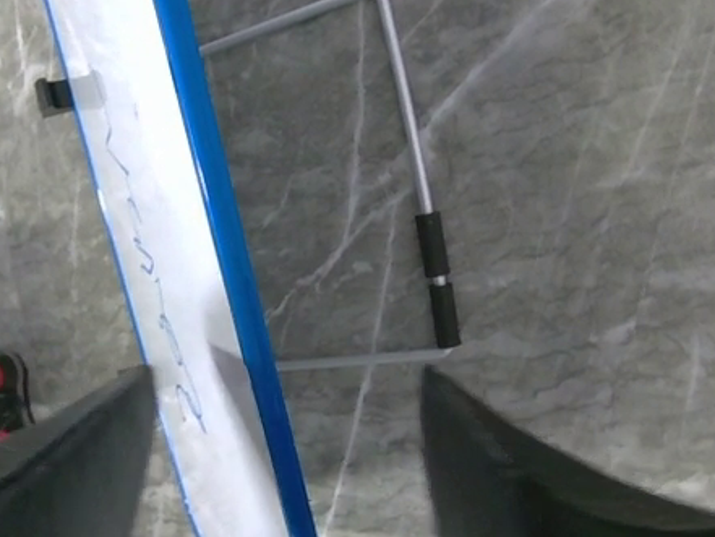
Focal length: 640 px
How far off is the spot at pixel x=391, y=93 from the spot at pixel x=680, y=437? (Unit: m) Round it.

0.17

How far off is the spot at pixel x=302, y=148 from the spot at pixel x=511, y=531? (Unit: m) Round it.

0.22

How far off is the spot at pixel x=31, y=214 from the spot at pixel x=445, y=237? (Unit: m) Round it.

0.24

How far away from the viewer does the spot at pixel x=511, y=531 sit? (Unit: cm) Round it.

8

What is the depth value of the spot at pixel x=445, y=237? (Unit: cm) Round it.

27

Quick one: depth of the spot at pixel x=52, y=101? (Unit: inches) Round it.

12

